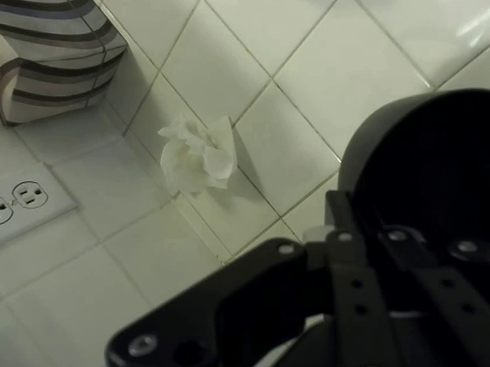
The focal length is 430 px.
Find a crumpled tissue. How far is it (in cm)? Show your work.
Location: (199, 155)
Edge pixels: (160, 158), (236, 152)
Size in pixels = √((236 − 160)² + (158 − 152)²) = 76 px
Physical size ≈ 8.5 cm
Distance from the camera = focal length × physical size / size in pixels = 430 × 8.5 / 76 = 48.1 cm
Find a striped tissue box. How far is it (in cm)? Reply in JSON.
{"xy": [57, 51], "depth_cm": 44.5}
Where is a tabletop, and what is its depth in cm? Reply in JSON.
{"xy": [358, 83], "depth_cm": 37.7}
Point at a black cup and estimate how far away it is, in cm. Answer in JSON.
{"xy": [447, 176], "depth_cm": 20.6}
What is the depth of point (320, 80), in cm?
39.6
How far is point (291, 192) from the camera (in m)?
0.462
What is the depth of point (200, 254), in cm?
56.8
